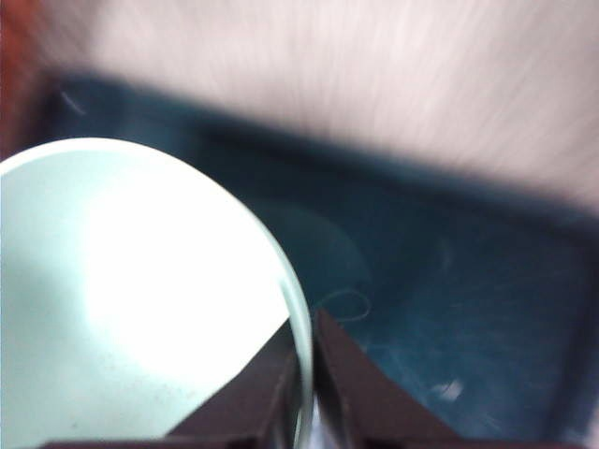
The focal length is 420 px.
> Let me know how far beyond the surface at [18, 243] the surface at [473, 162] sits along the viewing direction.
2 cm
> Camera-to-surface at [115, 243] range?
15 cm
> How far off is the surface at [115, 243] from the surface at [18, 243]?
3 cm
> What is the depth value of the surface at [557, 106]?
15 cm
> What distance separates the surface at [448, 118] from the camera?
16 cm
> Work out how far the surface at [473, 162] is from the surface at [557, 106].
4 cm
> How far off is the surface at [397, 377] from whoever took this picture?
16 cm
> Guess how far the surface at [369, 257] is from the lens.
17 cm
